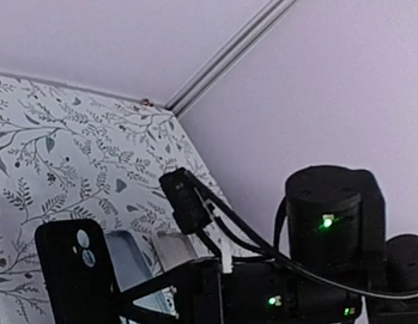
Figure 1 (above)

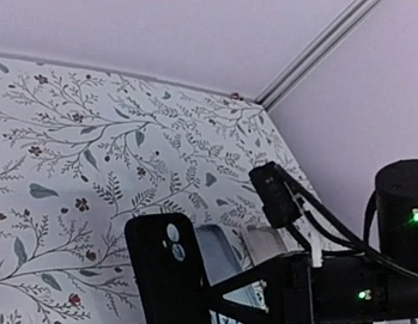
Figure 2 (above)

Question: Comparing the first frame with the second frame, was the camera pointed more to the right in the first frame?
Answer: Yes.

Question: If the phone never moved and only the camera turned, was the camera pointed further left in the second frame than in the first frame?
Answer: Yes.

